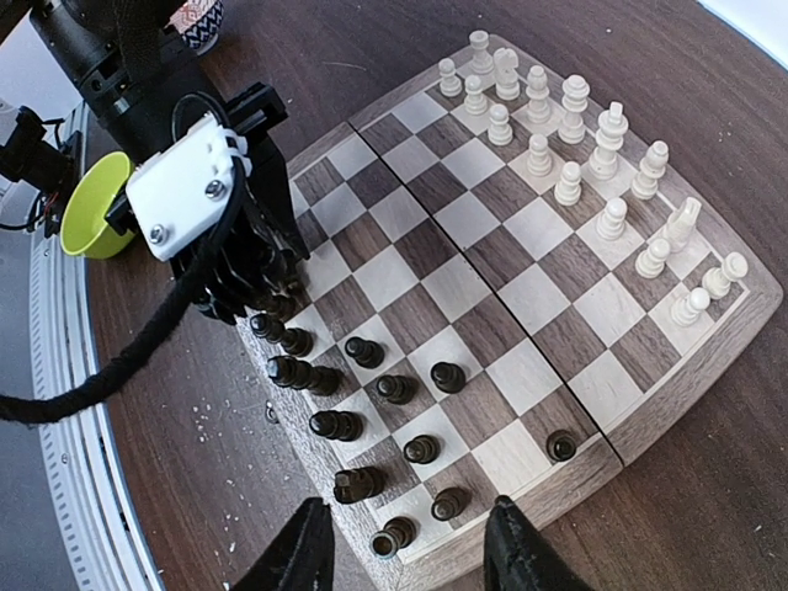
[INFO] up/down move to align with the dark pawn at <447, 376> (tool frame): down by 2.7 cm
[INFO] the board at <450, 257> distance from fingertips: 16.3 cm
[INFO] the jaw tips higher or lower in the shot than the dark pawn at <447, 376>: lower
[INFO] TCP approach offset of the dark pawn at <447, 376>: 9.9 cm
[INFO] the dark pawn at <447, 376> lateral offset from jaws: right by 2.0 cm
